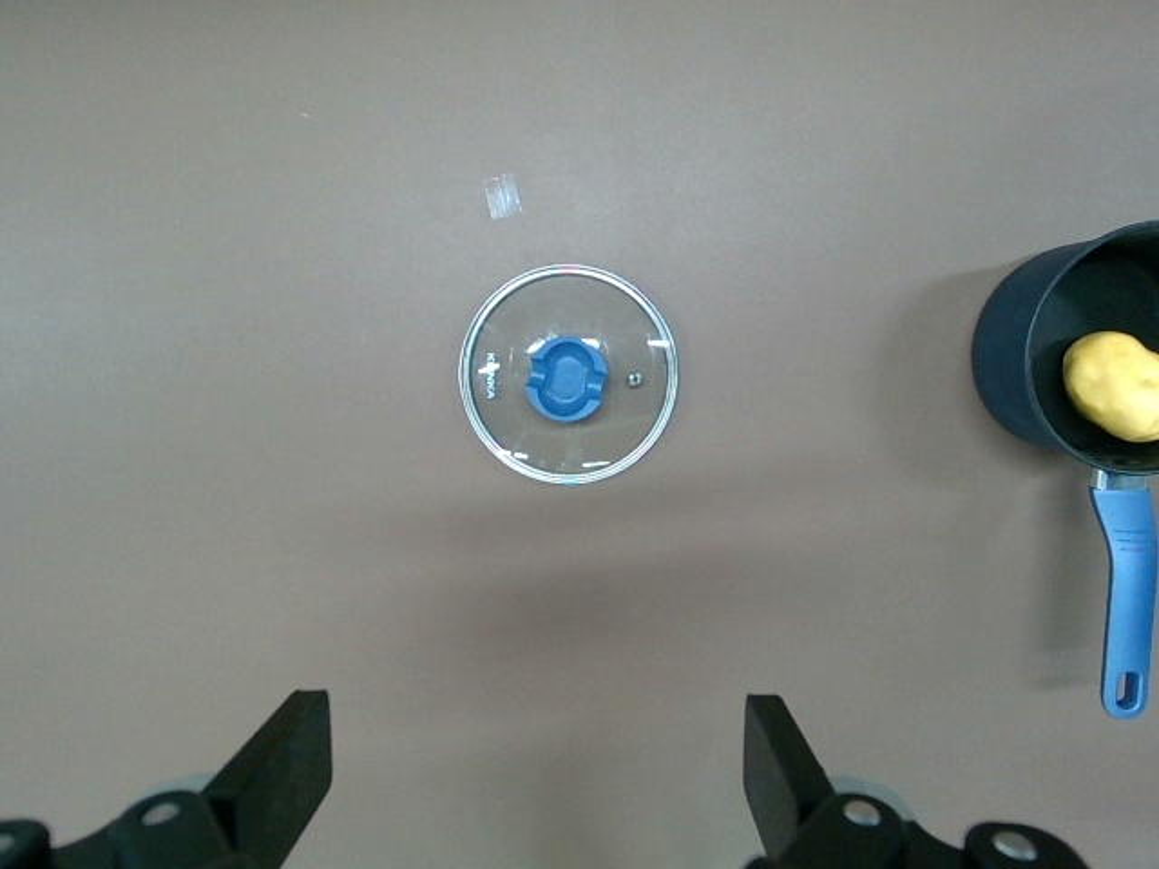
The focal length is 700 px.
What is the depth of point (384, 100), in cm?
52.7
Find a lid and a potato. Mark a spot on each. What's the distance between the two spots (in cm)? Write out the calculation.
Lid: pixel (571, 375), depth ~ 50.9 cm
Potato: pixel (1109, 384), depth ~ 48.0 cm
Gap in the image plane ~ 37.2 cm
Depth gap = 50.9 - 48.0 = 2.9 cm
Total distance = sqrt(gap in the image plane**2 + depth gap**2) = sqrt(37.2**2 + 2.9**2) = 37.3 cm
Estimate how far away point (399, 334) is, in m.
0.553
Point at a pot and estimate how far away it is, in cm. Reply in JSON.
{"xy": [1015, 353], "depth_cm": 48.3}
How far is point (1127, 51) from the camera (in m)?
0.514
